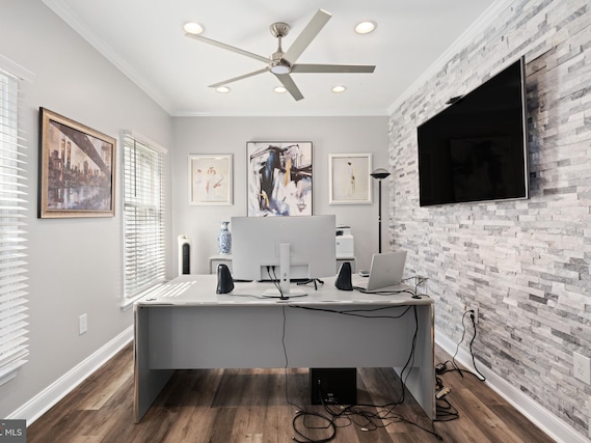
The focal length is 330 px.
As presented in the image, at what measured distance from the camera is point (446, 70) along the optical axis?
9.49 feet

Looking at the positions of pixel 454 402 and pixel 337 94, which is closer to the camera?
pixel 454 402

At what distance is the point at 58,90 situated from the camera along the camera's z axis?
2.11m

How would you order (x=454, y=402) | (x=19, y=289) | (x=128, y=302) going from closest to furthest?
(x=19, y=289) < (x=454, y=402) < (x=128, y=302)

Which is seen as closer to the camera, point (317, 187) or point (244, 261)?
point (244, 261)

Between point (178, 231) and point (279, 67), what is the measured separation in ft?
9.08

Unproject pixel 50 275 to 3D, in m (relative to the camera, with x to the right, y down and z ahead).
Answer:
(-1.57, 0.34, 2.04)

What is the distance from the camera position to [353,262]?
13.0ft

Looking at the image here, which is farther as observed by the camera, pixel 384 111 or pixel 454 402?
pixel 384 111

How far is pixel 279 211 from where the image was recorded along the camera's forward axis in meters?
4.23

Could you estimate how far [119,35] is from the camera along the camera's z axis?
2473 mm

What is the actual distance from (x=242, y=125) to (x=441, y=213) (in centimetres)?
269

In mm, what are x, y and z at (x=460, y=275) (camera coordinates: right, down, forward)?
(1336, 438, 2681)

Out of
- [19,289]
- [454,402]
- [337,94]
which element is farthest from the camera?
[337,94]

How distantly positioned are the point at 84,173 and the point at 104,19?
3.62 feet

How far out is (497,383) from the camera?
7.34 feet

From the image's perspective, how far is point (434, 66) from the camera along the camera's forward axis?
3.05 meters

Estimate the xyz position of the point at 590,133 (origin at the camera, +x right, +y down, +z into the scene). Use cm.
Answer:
(139, -42, 158)

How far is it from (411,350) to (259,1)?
243 cm

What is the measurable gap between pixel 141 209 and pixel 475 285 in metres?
3.18

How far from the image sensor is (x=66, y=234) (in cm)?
221

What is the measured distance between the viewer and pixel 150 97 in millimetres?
3539

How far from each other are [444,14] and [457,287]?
2.06 m
